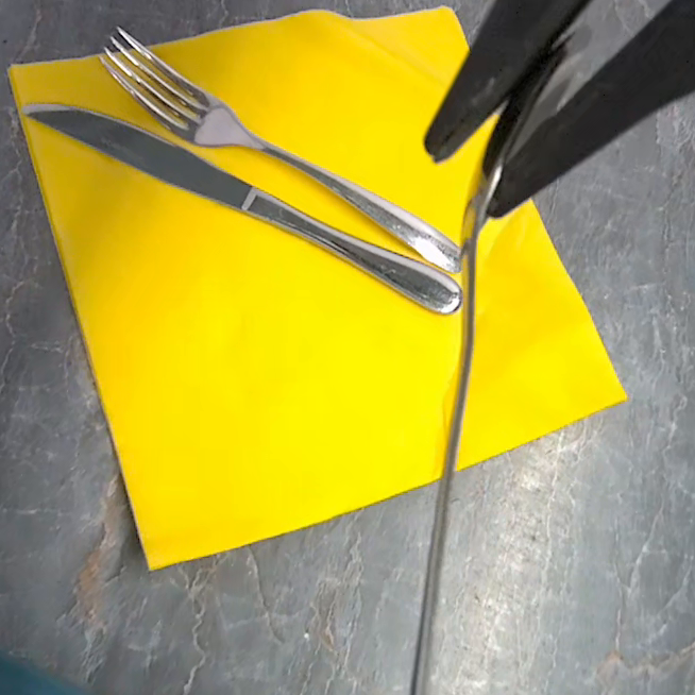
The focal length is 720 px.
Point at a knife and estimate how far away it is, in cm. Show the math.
Location: (111, 135)
Edges: (45, 104), (460, 301)
Span in the image = √((460 - 45)² + (301 - 104)²) = 459 px
Real span ≈ 18.4 cm
Distance from the camera = focal length · real span / span in the image = 720 · 18.4 / 459 = 28.9 cm
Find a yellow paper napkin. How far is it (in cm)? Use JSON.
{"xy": [274, 374], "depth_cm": 28.5}
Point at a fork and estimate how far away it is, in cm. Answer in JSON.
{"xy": [174, 100], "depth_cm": 29.8}
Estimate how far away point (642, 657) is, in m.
0.304
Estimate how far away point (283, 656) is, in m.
0.267
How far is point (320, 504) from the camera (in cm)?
27.7
